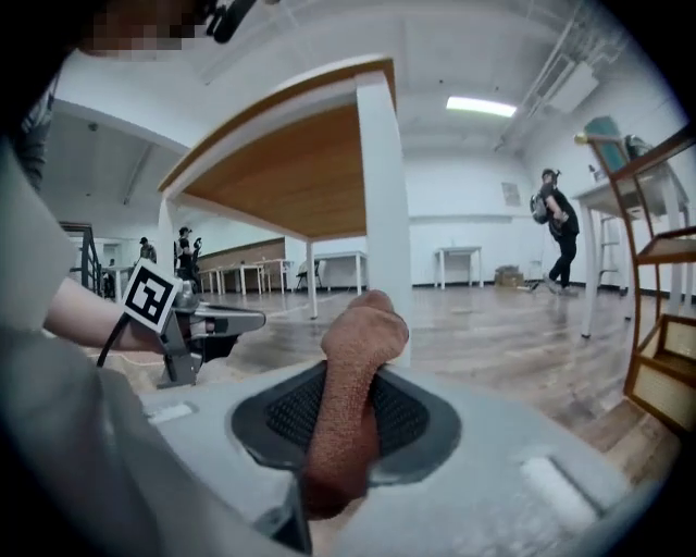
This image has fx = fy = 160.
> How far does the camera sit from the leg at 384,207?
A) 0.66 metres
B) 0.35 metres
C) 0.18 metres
C)
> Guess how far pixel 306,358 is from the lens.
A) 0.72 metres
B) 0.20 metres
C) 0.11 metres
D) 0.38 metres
A)
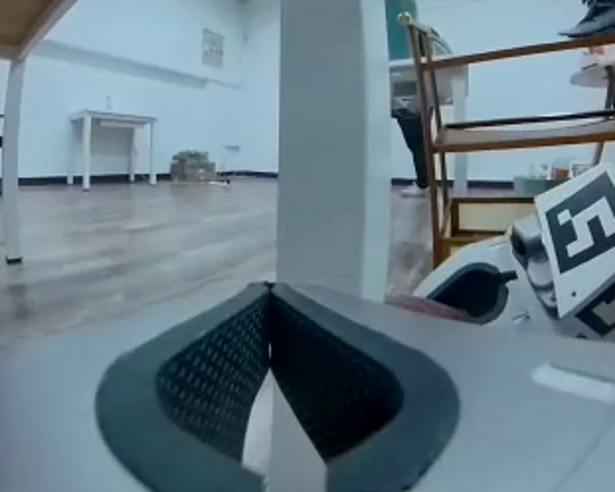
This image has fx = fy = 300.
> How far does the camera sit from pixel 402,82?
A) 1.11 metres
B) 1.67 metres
A)
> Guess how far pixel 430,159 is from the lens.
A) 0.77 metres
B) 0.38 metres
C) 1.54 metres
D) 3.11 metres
A)
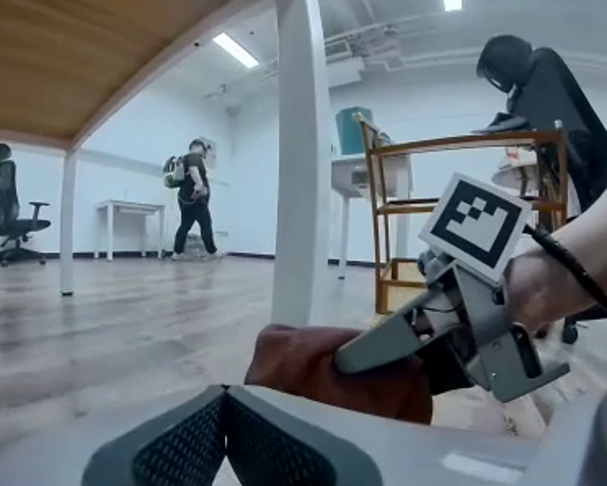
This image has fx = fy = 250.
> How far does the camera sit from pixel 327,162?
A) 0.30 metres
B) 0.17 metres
A)
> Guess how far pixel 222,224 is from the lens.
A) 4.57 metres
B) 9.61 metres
A)
